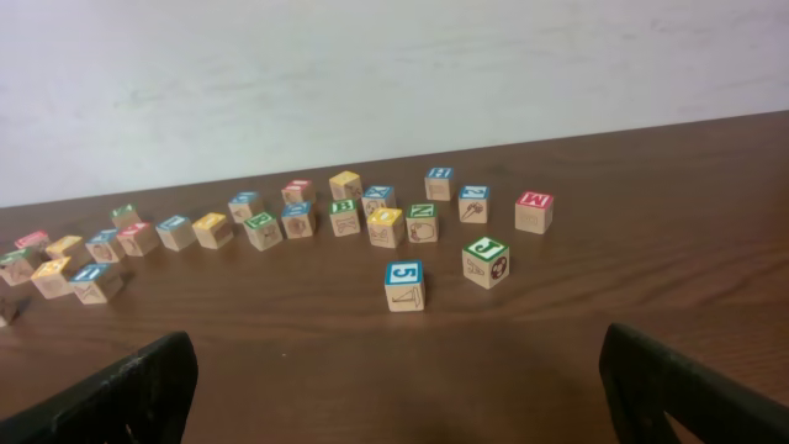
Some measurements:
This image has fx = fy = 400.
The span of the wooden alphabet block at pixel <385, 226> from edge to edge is 37 millimeters.
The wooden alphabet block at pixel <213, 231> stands 32 millimeters high.
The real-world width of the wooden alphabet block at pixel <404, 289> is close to 32 millimeters.
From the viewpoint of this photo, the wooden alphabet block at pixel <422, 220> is 408 millimeters away.
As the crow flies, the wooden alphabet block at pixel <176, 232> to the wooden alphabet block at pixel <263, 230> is 114 millimeters.
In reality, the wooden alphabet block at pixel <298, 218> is 36 millimeters wide.
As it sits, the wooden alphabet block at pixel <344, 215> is 32 millimeters tall.
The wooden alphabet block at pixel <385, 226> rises 32 millimeters from the table.
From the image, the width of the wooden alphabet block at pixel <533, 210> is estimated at 34 millimeters.
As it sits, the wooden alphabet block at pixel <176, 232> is 34 millimeters tall.
